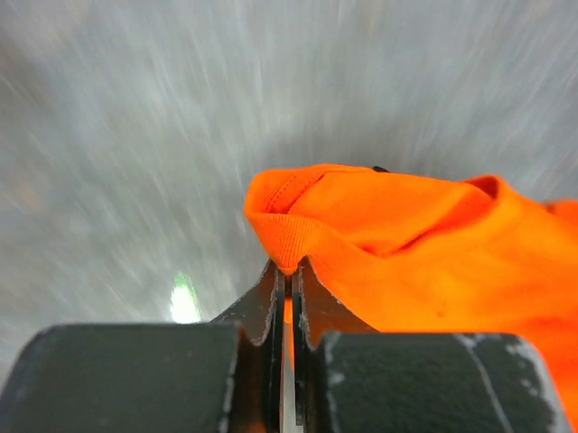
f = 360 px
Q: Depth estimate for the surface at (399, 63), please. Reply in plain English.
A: 397 millimetres, roughly.
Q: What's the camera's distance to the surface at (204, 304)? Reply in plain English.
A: Depth: 337 millimetres.
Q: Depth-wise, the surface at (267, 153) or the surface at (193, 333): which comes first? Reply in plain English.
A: The surface at (193, 333) is in front.
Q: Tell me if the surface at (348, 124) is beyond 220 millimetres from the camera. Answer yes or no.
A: Yes
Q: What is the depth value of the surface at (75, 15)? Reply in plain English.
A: That's 361 millimetres.
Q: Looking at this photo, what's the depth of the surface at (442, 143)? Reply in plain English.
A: About 389 millimetres from the camera.
